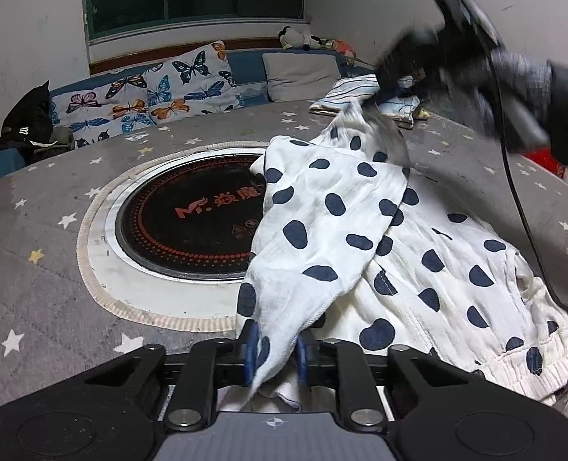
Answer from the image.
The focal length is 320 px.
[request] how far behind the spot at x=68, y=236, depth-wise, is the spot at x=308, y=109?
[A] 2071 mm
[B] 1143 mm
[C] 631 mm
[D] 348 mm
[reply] [D] 348 mm
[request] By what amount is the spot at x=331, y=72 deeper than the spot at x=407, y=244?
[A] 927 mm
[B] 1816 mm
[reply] [B] 1816 mm
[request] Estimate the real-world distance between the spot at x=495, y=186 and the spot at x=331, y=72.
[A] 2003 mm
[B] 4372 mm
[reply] [A] 2003 mm
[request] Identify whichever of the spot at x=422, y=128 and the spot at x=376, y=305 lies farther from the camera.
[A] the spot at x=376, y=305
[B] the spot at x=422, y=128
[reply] [B] the spot at x=422, y=128
